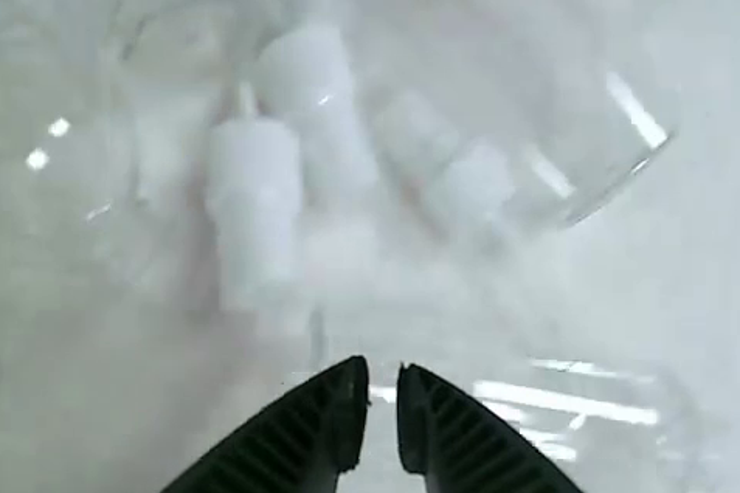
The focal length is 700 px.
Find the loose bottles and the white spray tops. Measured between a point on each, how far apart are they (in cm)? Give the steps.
Loose bottles: at (594, 434), depth ≈ 20.7 cm
White spray tops: at (255, 210), depth ≈ 17.2 cm
Offset in the image plane ≈ 11.1 cm
Depth offset = 20.7 − 17.2 = 3.5 cm
Straight-line distance = √(offset in the image plane² + depth offset²) = √(11.1² + 3.5²) = 11.6 cm
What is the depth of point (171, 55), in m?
0.20
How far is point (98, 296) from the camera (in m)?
0.17
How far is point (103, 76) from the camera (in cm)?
18.6
